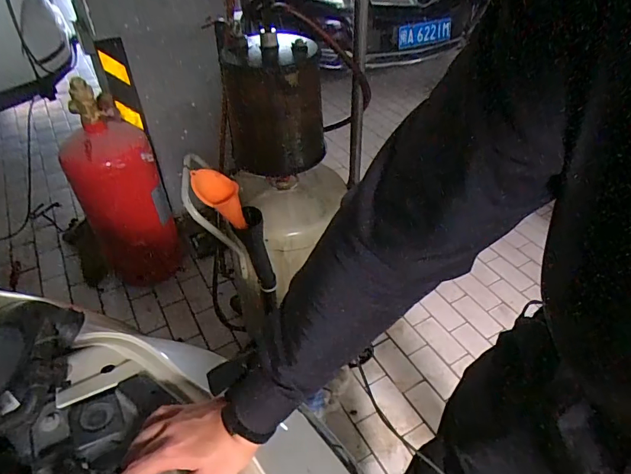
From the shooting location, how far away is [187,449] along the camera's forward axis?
0.444 meters

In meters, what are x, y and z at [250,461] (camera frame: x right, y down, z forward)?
(-0.071, 0.247, 0.470)

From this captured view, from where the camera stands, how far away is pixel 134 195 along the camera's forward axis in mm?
1627

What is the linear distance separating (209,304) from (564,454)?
1.589 m

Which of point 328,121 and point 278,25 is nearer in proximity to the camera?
point 278,25

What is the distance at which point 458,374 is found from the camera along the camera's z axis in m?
1.560

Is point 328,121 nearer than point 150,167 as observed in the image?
Yes

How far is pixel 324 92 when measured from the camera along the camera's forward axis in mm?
1048

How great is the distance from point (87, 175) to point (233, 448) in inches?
54.56

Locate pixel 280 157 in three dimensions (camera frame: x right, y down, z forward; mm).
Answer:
(-89, -203, 1095)

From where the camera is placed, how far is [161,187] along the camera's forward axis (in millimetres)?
1630

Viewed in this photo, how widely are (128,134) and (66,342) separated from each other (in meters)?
1.092

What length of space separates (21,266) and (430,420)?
1.785 metres

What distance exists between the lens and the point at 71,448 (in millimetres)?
532

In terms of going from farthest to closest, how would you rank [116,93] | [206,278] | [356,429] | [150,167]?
1. [206,278]
2. [116,93]
3. [150,167]
4. [356,429]

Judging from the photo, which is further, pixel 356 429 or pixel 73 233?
pixel 73 233

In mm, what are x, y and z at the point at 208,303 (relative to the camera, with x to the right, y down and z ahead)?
(-477, 295, 1895)

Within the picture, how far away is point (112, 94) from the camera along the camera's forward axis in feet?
5.358

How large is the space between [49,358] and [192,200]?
0.516 meters

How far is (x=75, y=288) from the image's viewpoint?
1751 mm

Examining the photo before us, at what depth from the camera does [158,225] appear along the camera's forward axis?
1767mm

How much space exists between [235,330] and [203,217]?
2.398 feet

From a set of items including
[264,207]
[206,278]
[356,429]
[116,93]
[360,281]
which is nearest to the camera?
[360,281]
